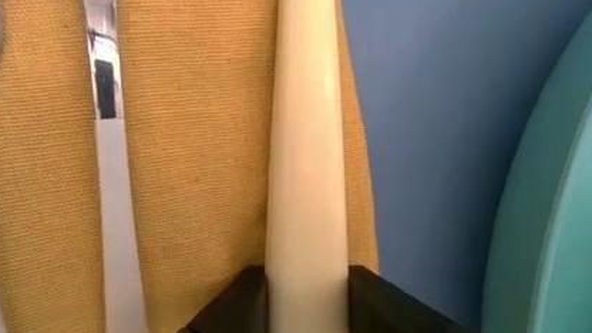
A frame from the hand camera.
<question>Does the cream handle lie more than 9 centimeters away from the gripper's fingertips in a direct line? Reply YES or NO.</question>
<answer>NO</answer>
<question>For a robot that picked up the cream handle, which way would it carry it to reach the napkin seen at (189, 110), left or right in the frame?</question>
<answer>Left</answer>
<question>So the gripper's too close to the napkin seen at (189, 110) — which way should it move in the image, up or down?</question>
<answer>Down</answer>
